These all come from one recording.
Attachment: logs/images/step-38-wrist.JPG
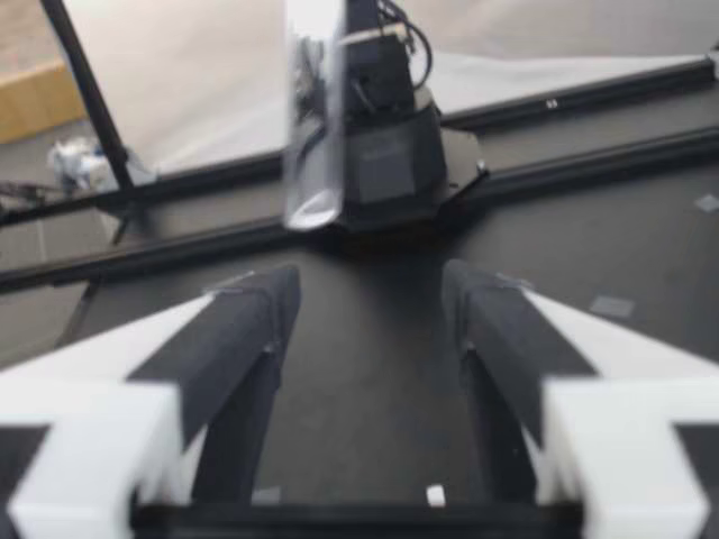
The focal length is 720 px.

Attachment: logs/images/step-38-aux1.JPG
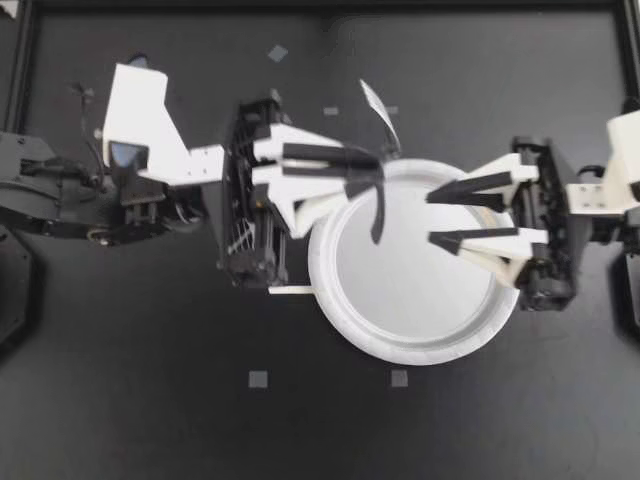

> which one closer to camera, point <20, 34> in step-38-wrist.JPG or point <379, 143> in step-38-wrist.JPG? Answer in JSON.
{"answer": "point <379, 143> in step-38-wrist.JPG"}
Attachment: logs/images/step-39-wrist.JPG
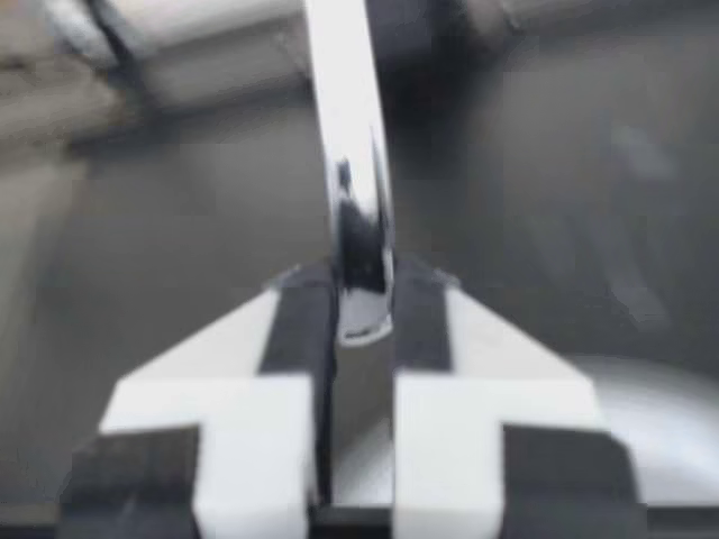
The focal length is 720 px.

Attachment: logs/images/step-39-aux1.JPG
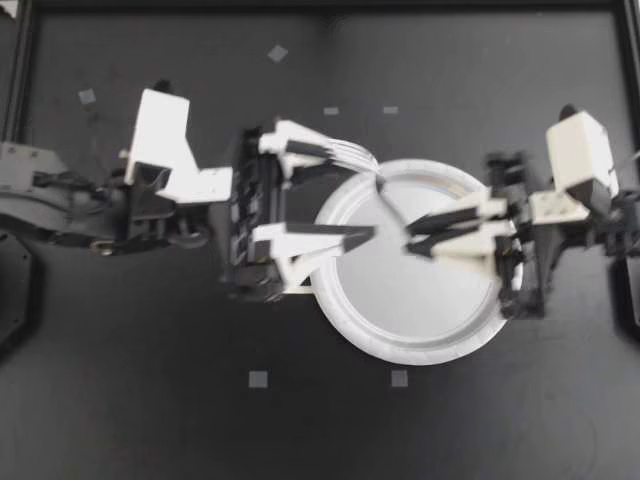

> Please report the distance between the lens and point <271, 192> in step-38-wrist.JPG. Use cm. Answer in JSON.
{"answer_cm": 84.0}
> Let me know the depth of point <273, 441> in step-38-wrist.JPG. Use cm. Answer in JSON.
{"answer_cm": 49.0}
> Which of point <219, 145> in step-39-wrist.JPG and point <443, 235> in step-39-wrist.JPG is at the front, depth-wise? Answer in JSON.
{"answer": "point <443, 235> in step-39-wrist.JPG"}
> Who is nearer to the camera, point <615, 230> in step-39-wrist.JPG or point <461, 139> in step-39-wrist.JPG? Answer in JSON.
{"answer": "point <615, 230> in step-39-wrist.JPG"}
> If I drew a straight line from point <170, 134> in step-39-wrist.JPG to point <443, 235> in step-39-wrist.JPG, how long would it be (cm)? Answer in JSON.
{"answer_cm": 28.6}
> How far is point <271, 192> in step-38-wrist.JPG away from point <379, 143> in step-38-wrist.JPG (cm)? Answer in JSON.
{"answer_cm": 20.8}
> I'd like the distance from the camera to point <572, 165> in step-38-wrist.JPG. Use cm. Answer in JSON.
{"answer_cm": 70.6}
